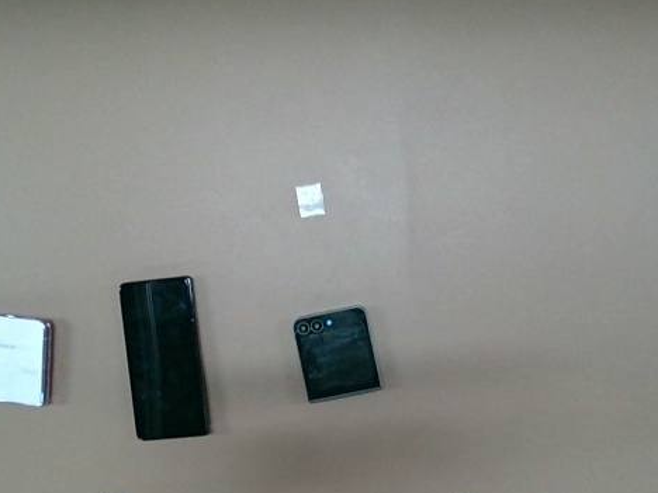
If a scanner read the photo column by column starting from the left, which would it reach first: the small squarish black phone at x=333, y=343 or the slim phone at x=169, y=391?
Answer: the slim phone
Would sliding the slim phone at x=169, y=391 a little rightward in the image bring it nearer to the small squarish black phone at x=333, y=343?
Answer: yes
